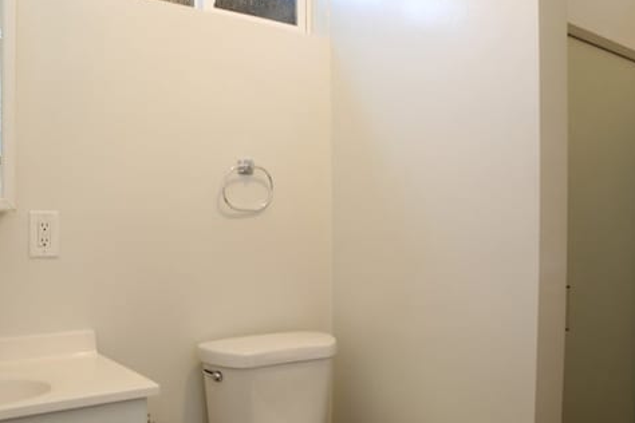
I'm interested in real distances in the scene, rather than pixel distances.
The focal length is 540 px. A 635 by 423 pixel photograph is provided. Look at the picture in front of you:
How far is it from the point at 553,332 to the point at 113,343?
1243 millimetres

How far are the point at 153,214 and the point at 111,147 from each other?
9.4 inches

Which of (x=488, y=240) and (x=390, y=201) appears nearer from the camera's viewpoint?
(x=488, y=240)

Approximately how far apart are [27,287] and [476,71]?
1.39 metres

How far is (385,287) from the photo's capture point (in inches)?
71.9

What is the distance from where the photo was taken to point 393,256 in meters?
1.80

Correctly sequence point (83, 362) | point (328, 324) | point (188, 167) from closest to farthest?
point (83, 362), point (188, 167), point (328, 324)

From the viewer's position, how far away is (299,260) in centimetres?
200

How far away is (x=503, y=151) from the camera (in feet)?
4.92

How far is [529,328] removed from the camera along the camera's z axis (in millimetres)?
1410

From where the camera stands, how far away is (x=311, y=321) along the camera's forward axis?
202cm

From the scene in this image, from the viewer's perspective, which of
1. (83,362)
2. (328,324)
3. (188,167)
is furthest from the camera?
(328,324)

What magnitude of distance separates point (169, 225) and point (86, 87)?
0.48 m

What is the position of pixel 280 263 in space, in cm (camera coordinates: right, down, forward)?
(-14, 19, 195)

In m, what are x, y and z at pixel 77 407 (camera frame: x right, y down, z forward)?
(-0.50, 0.41, 1.06)

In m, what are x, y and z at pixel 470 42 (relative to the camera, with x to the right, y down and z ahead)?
(0.43, -0.48, 1.59)

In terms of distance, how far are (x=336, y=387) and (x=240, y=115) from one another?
106 centimetres

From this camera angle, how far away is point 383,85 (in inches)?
72.9

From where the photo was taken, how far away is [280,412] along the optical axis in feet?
5.40

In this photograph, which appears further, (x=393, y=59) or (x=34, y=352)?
(x=393, y=59)

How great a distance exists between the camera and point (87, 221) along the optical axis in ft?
5.04

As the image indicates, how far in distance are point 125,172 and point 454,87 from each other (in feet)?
3.34

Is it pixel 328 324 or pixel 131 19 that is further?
pixel 328 324
